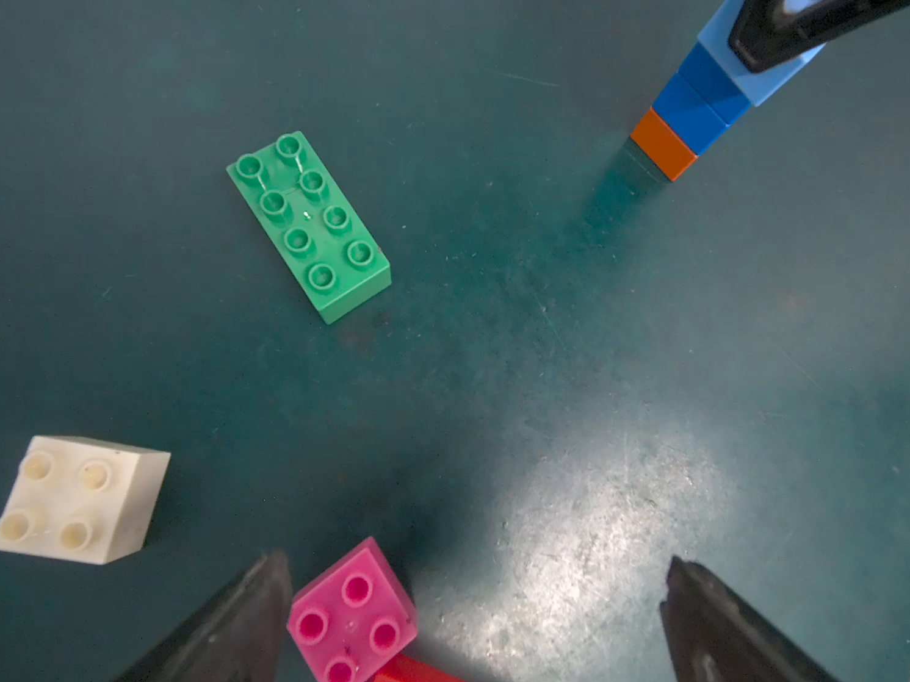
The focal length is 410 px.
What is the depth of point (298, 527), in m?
0.15
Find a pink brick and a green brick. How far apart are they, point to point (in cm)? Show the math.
Pink brick: at (351, 617), depth ≈ 13.0 cm
Green brick: at (307, 224), depth ≈ 15.3 cm
Offset in the image plane ≈ 12.6 cm
Depth offset = 15.3 - 13.0 = 2.3 cm
Distance = √(offset in the image plane² + depth offset²) = √(12.6² + 2.3²) = 12.8 cm
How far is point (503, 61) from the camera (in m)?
0.20
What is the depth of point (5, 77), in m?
0.16
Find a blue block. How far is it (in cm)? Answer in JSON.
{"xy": [693, 113], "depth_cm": 17.6}
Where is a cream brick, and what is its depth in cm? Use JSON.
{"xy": [77, 500], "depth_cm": 12.3}
